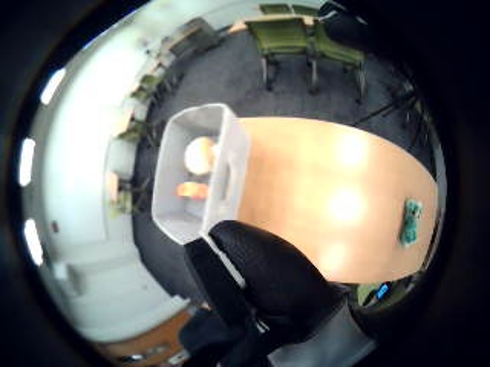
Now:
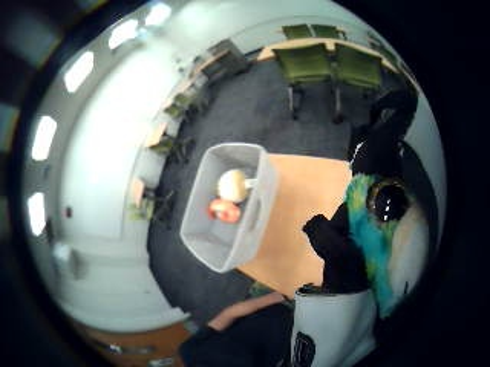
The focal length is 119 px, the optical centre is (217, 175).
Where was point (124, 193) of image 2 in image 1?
[101, 191]
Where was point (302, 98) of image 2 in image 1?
[277, 70]
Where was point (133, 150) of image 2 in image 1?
[103, 143]
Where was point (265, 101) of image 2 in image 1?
[236, 75]
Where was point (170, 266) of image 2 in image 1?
[161, 255]
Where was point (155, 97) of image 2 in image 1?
[120, 82]
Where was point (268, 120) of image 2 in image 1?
[240, 93]
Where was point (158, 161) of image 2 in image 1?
[129, 149]
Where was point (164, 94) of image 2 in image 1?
[129, 77]
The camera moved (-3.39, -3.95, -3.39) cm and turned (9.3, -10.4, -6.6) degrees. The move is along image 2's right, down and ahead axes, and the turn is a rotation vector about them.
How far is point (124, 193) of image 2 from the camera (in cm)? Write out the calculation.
In image 1: (101, 191)
Lens distortion: too large to triangulate
Depth by eye ≈ 223.8 cm
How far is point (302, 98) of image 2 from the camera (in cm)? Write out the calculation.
In image 1: (277, 70)
Lens distortion: too large to triangulate
Depth by eye ≈ 113.4 cm
